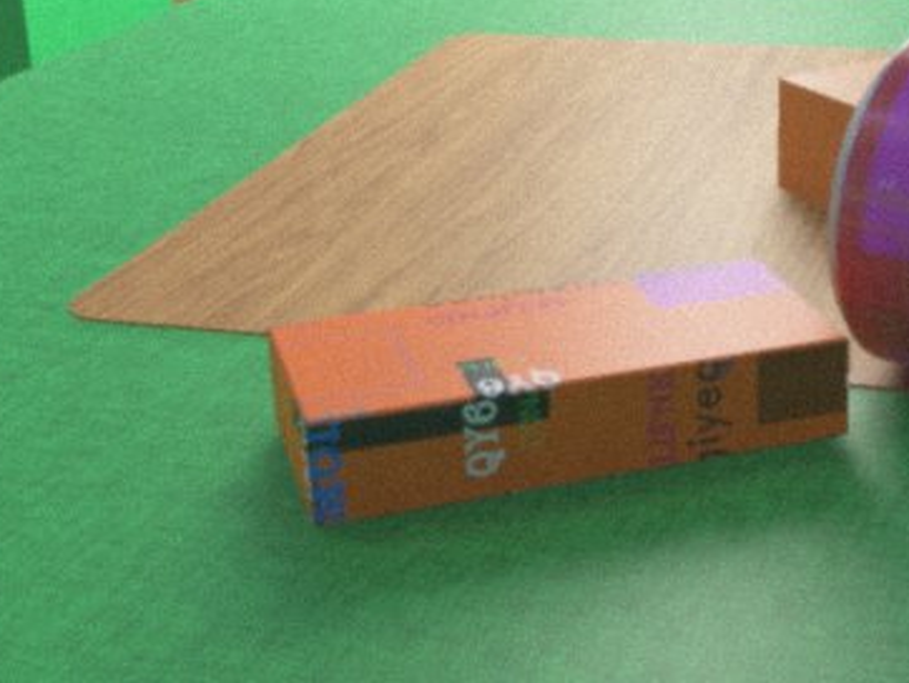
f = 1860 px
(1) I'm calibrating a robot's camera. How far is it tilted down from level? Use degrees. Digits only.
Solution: 23
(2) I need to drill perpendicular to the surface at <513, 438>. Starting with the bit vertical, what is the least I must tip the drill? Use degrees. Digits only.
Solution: 90
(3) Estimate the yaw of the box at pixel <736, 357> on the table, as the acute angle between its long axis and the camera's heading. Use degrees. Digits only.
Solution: 78
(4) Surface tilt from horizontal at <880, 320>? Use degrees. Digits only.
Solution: 64
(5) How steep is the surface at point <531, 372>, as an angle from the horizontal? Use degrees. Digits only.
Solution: 1
